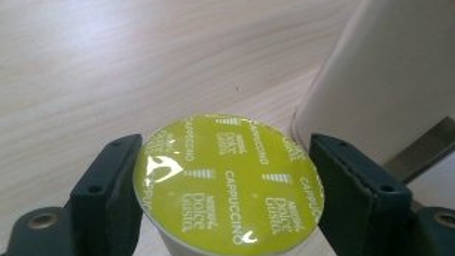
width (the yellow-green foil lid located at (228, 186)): 4.7 centimetres
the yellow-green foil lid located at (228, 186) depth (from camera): 7.9 centimetres
